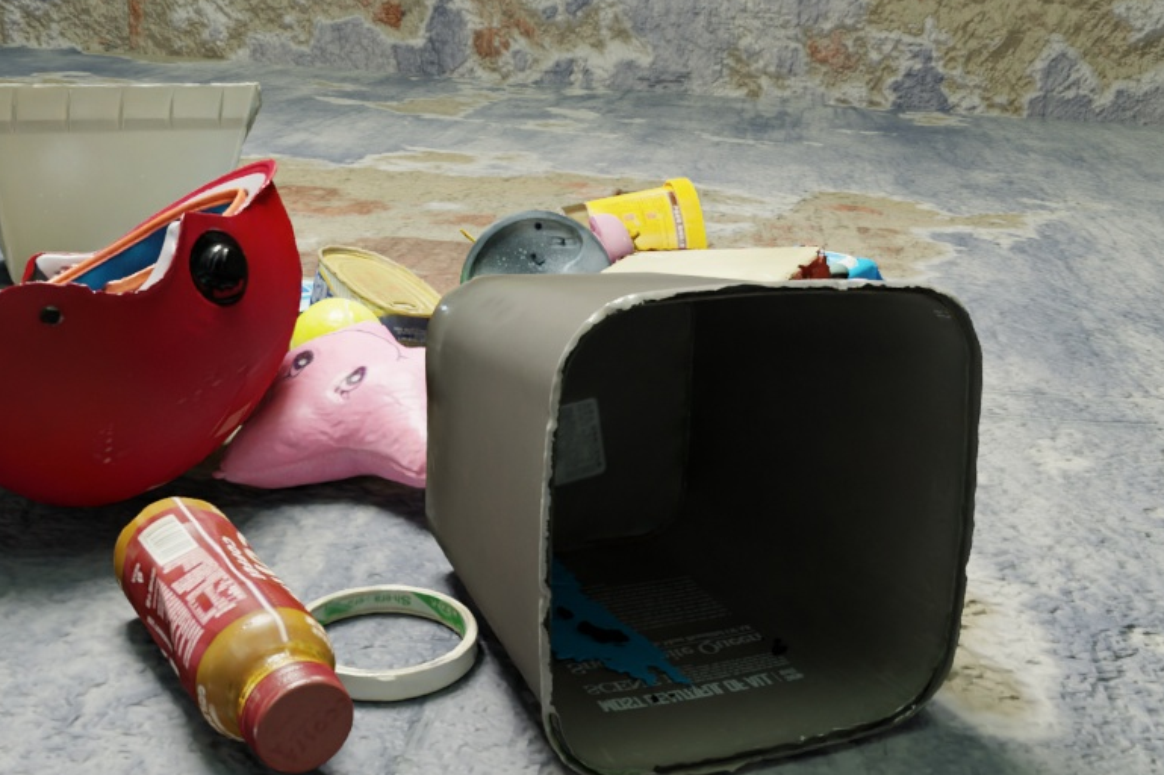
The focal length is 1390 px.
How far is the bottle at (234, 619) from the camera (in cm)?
58.9
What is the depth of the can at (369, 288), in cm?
105.7
